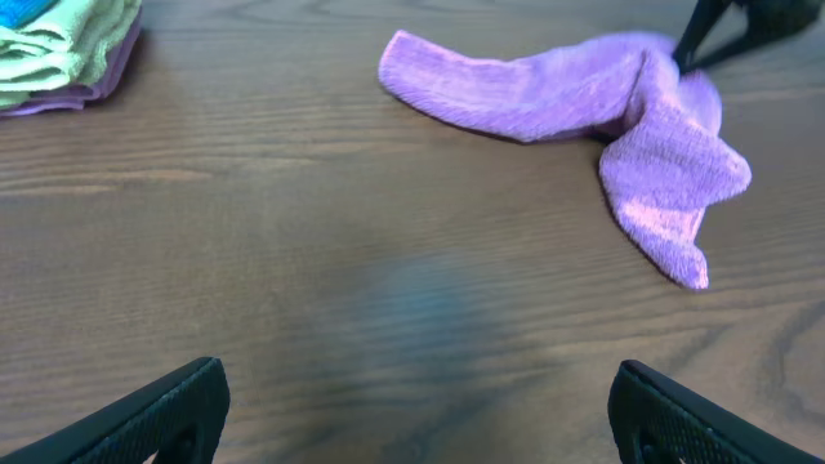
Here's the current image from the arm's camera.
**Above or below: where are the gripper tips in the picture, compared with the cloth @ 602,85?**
The gripper tips appear below the cloth @ 602,85 in the picture.

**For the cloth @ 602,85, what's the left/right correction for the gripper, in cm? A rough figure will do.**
About 14 centimeters right, I think.

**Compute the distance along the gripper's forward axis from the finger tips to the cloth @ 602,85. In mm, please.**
Estimated 259 millimeters.

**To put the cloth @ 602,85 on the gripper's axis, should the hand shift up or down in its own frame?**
Shift up.

